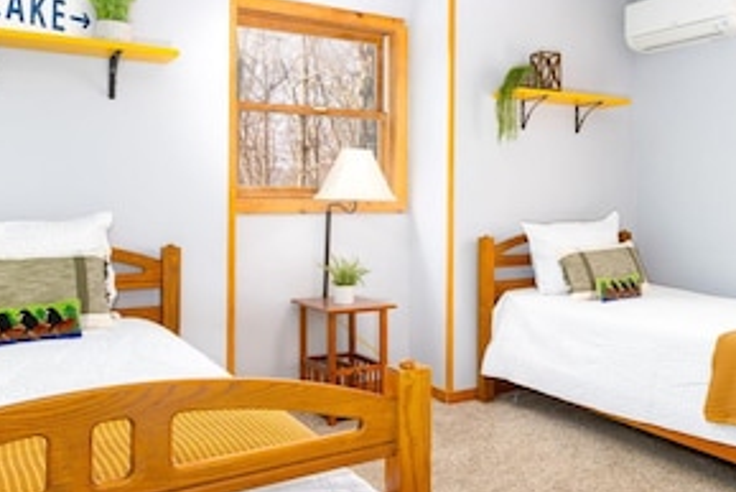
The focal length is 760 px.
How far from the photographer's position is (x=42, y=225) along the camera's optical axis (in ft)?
9.72

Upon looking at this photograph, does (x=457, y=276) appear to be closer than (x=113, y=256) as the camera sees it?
No

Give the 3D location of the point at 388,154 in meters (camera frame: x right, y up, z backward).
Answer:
(0.14, 0.52, -4.35)

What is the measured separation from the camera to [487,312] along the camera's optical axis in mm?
4061

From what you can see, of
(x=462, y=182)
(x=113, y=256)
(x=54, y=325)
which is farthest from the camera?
(x=462, y=182)

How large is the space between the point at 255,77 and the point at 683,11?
7.67 ft

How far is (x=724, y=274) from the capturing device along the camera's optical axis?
394cm

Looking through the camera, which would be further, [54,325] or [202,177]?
[202,177]

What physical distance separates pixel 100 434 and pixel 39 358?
0.82 meters

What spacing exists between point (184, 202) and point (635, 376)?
2018 mm

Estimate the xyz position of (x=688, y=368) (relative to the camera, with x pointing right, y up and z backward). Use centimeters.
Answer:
(123, -47, -279)

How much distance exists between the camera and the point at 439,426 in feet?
12.1

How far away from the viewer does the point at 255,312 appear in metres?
4.01

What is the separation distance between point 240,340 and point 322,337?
0.43m

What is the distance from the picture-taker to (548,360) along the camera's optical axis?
11.7ft

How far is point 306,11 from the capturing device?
13.4ft

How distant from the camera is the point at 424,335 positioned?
14.0ft

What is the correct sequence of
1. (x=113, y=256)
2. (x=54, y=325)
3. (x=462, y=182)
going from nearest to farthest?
1. (x=54, y=325)
2. (x=113, y=256)
3. (x=462, y=182)

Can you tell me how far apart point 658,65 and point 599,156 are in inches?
26.0

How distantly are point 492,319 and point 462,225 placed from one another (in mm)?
530

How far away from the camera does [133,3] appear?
10.7 ft

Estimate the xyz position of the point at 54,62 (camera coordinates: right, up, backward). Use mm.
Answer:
(-1167, 717, -3181)

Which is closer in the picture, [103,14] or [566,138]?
[103,14]
